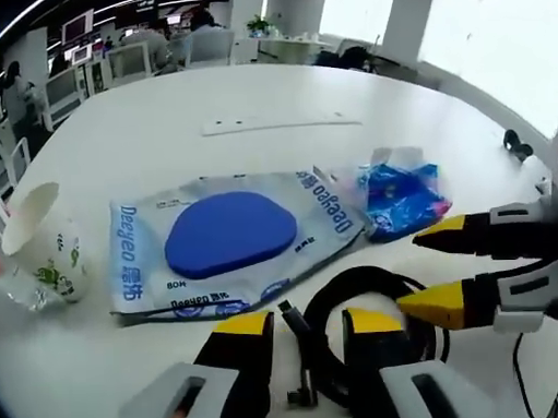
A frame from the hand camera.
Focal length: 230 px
[INFO] the point at 303,326 to the point at 346,51 straight line (m): 2.659
[INFO] the point at 168,176 vs the point at 318,393 nearer: point at 318,393
[INFO] more remote of the point at 303,326 and the point at 380,142: point at 380,142
[INFO] depth to the point at 329,122 (m): 0.390
[INFO] depth to the point at 346,51 (m): 1.993
[INFO] the point at 460,324 depth (m): 0.085
